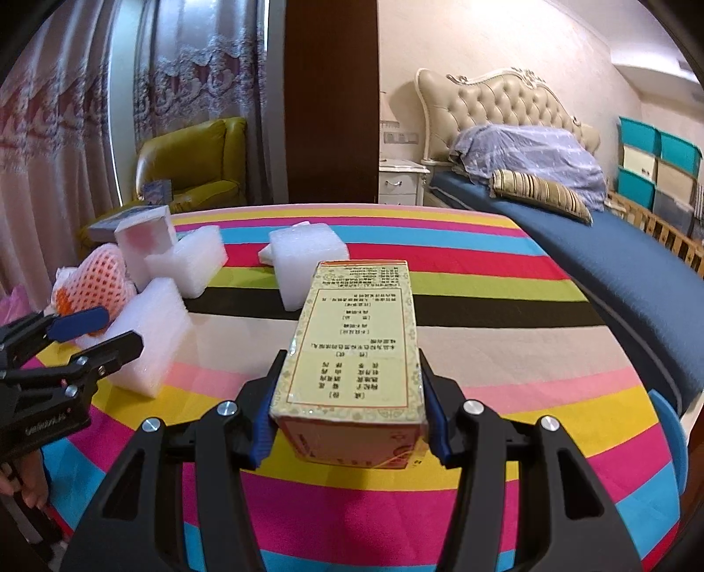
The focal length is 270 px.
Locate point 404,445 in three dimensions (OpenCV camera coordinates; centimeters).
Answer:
(1.9, 5.4, 8.3)

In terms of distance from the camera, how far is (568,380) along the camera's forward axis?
15.3cm

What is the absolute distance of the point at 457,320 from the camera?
21.9cm

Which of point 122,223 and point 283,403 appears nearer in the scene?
point 283,403

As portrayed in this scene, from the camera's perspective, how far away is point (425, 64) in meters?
1.380

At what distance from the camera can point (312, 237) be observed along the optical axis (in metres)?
0.234

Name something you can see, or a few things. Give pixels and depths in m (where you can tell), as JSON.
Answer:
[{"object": "yellow armchair", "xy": [193, 162], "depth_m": 1.273}, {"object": "yellow printed carton", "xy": [355, 343], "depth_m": 0.103}, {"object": "bed", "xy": [593, 247]}]

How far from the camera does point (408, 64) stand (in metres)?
1.385

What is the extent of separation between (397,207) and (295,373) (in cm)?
42.3

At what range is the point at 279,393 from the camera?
0.086 meters

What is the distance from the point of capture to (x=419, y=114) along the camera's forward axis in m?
1.593

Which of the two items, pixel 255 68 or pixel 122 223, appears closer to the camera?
pixel 122 223

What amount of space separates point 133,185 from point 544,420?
2.132 m

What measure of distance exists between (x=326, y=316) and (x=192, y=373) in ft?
0.432

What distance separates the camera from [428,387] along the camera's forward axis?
0.290 feet

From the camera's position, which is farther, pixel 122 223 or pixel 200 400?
pixel 122 223

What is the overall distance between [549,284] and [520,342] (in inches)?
5.06

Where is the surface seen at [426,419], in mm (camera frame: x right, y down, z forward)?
(24, 41, 77)
